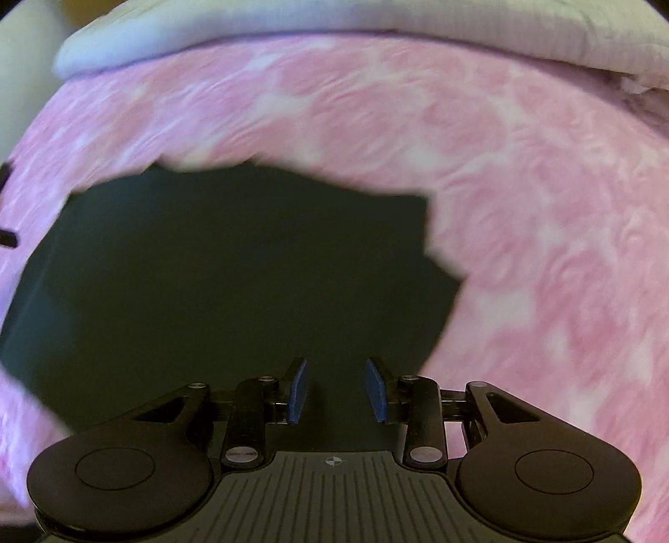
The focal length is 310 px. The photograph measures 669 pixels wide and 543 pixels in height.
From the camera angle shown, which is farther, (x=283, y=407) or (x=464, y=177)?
(x=464, y=177)

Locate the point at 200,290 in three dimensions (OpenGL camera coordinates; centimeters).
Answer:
(-11.0, -1.5, -24.3)

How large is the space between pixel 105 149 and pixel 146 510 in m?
0.513

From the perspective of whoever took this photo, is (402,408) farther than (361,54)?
No

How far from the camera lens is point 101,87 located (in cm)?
48.0

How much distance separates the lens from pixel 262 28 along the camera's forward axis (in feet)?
1.384

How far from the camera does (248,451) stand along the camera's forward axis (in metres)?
0.057

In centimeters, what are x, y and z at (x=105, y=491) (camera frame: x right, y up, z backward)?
(-4.2, -4.0, -3.5)

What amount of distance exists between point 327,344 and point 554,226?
23.0cm

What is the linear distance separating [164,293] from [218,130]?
203 millimetres

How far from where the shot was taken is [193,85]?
387mm

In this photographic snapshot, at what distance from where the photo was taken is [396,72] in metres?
0.339

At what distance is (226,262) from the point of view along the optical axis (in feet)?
0.819

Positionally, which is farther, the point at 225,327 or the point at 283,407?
the point at 225,327

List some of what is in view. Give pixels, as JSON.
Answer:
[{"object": "pale folded quilt", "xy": [376, 15]}]

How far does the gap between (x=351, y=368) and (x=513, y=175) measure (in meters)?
0.237

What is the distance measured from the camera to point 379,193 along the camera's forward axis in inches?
10.45

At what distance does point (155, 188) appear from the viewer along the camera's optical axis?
0.299 metres
